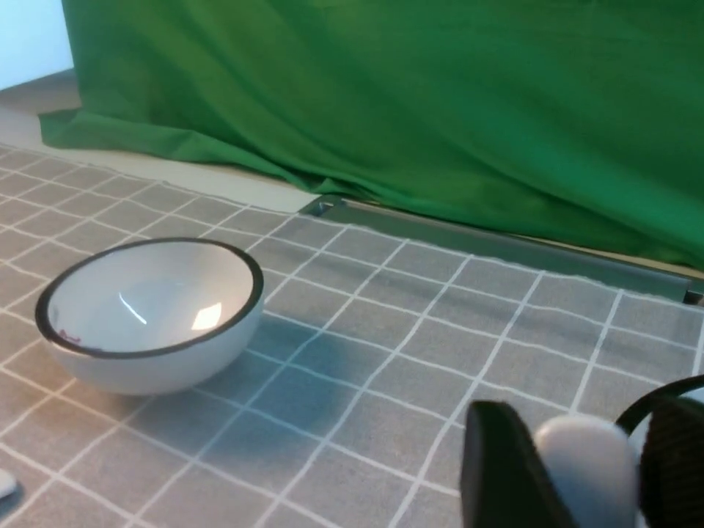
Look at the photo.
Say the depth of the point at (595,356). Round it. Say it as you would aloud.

thirty-seven centimetres

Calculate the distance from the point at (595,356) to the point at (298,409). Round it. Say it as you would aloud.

sixteen centimetres

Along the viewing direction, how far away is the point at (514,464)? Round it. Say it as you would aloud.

nine centimetres

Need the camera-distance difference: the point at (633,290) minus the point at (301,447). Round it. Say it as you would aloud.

eleven centimetres

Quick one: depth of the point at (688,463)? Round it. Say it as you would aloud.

ten centimetres

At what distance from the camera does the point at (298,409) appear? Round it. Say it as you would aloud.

thirty-three centimetres

